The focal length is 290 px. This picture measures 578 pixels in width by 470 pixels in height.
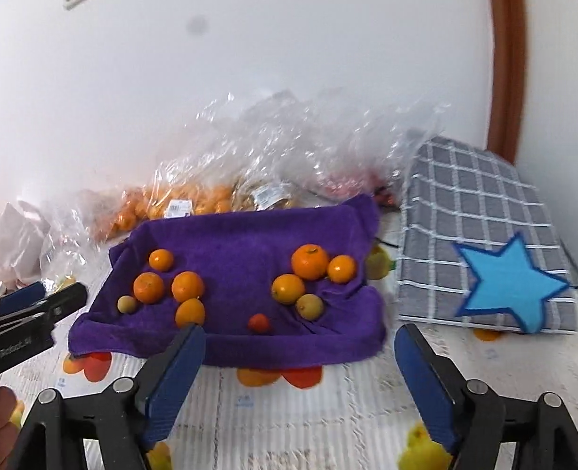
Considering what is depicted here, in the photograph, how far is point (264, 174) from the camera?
0.459 metres

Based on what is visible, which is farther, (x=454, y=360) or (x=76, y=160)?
(x=76, y=160)

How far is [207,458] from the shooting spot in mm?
188

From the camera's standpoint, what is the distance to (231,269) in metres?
0.370

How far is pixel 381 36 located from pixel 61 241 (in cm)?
67.3

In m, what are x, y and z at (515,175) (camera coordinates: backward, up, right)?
(-0.366, 0.105, 0.372)

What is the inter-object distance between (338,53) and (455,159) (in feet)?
0.884

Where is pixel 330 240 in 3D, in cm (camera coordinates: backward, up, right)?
(-38.3, -0.7, 5.5)

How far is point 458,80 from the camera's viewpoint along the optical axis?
17.72 inches

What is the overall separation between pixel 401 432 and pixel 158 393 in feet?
0.697

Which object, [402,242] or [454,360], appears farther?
[402,242]

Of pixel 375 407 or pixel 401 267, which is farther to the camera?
pixel 401 267

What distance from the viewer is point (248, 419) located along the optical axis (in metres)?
0.218

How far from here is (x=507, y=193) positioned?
345 mm

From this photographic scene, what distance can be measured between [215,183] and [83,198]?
256 millimetres

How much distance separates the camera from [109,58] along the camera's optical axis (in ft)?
1.334

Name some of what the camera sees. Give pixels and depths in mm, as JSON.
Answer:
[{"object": "patterned tablecloth", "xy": [295, 448], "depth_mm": 193}]

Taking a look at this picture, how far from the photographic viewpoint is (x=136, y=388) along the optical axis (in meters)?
0.069
